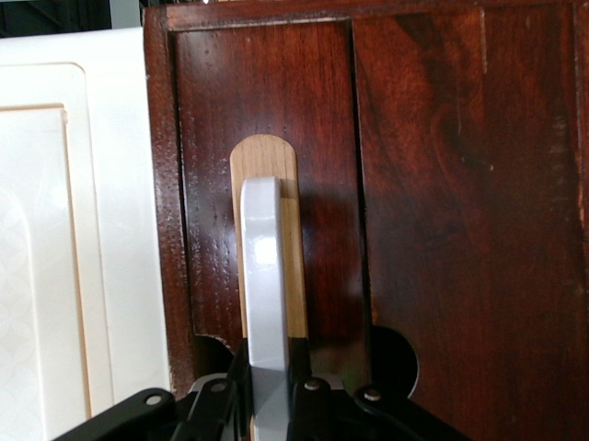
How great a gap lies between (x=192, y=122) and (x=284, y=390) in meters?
0.122

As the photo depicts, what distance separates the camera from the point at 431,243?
0.532ft

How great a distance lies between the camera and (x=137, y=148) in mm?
167

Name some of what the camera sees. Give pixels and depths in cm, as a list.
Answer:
- handle [262,266]: 13.5 cm

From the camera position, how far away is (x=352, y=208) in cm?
16.3

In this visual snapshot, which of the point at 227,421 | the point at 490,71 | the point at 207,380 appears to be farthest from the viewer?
the point at 490,71

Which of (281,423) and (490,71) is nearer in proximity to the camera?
(281,423)

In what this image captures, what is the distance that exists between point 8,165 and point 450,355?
0.741ft

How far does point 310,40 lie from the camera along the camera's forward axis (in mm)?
160

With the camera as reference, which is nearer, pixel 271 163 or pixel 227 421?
pixel 227 421

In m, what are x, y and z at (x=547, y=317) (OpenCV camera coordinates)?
(0.115, 0.042, 0.162)

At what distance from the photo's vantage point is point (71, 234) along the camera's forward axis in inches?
6.68

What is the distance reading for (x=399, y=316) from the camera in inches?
6.45

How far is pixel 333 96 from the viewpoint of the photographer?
16.1 cm

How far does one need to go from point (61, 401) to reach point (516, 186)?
0.785 ft

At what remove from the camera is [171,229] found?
0.167m

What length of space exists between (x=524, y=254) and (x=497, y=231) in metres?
0.016

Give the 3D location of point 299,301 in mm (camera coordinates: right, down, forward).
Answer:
(1, 34, 157)
